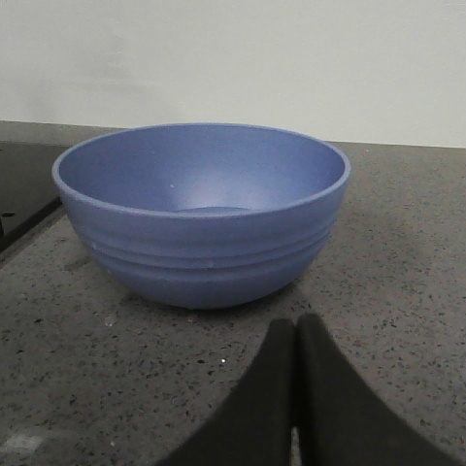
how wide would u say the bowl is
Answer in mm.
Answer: I'd put it at 122 mm.
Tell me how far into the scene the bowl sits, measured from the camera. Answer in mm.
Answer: Looks like 330 mm.
